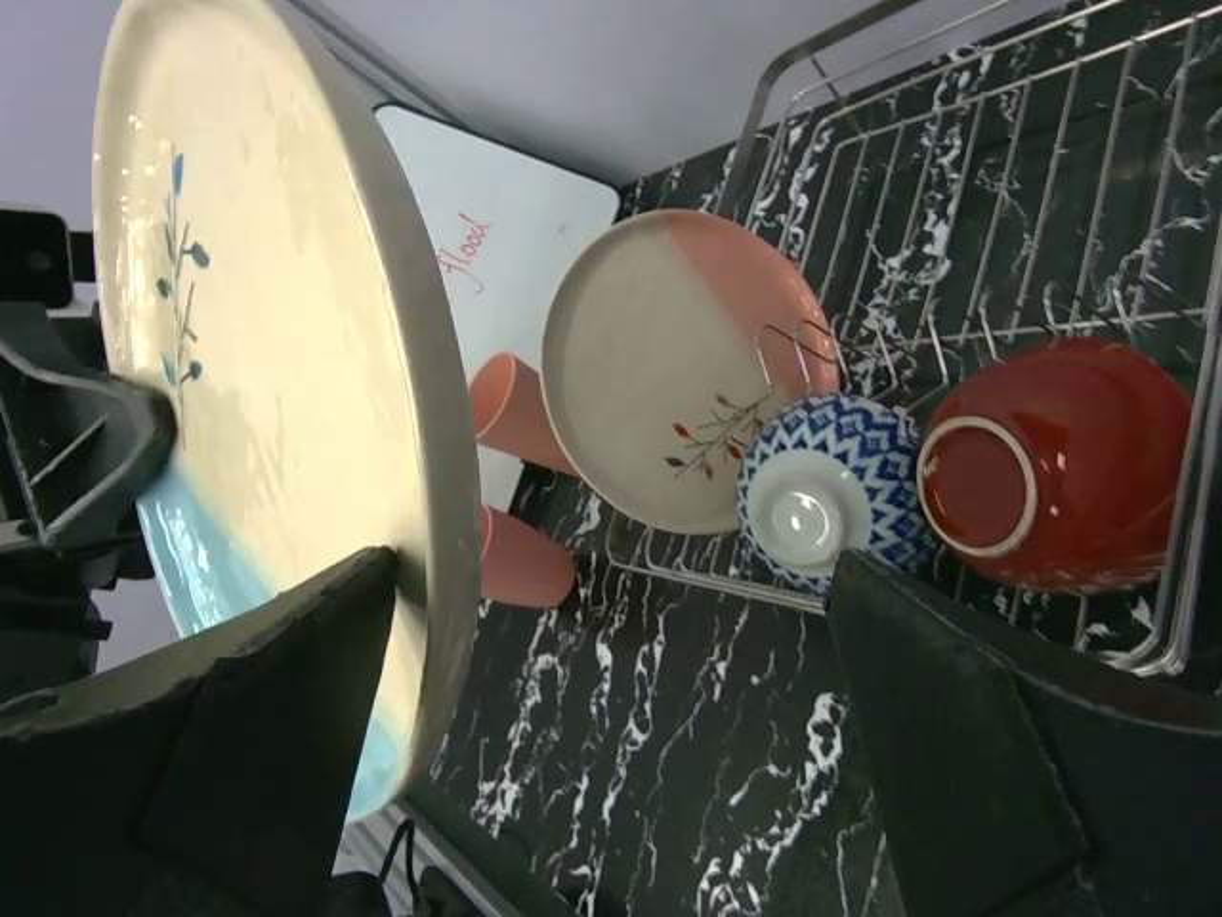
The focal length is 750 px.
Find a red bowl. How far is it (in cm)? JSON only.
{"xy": [1051, 459], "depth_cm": 28.5}
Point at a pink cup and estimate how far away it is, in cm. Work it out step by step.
Pixel: (527, 568)
Edges: (526, 606), (530, 526)
Apparent size = sqrt((530 - 526)^2 + (606 - 526)^2) = 80 px
Physical size: about 7.2 cm
Distance = focal length * physical size / apparent size = 750 * 7.2 / 80 = 67.5 cm
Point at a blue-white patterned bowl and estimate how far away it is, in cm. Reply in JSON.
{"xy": [829, 469], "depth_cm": 37.1}
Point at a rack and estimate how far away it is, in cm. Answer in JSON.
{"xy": [1012, 195], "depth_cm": 48.8}
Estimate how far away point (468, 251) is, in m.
0.810
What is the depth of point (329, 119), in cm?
12.0
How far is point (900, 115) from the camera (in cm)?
59.6
